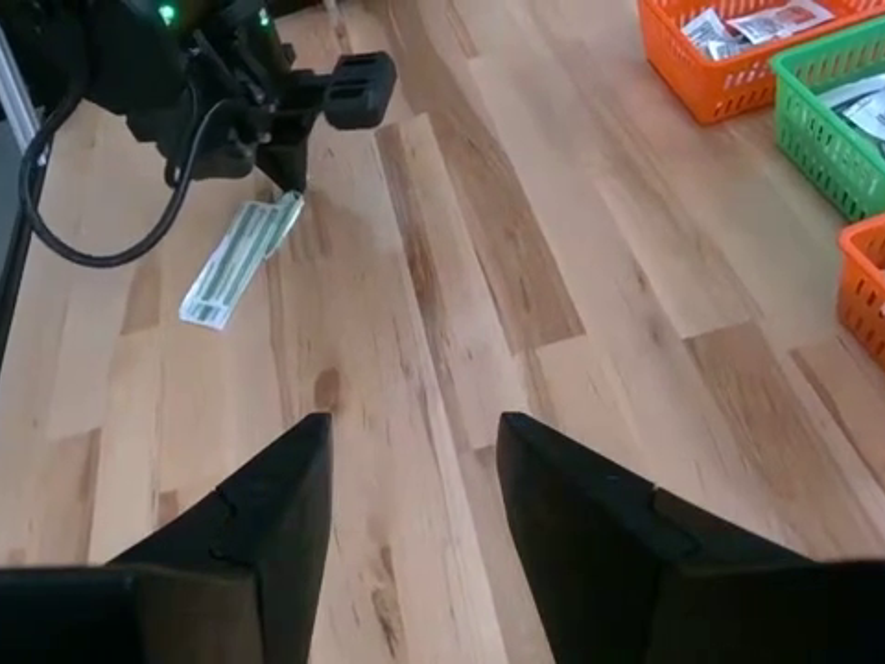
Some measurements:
Q: How far ahead, along the approach direction, is the orange basket at (721, 89) from the gripper fingers?
A: 29.1 cm
B: 56.6 cm
C: 15.0 cm
D: 7.7 cm
A: A
Q: How far must the arm move sideways so the gripper is aligned with the green basket at (825, 146)?
A: 23.4 cm right
B: 23.4 cm left
A: A
Q: For alignment with the orange basket at (721, 89), is a left correction of the hand required?
A: Yes
B: No
A: B
Q: tell me up or down in the wrist image to point at the green basket at (825, 146)
A: down
B: up
A: B
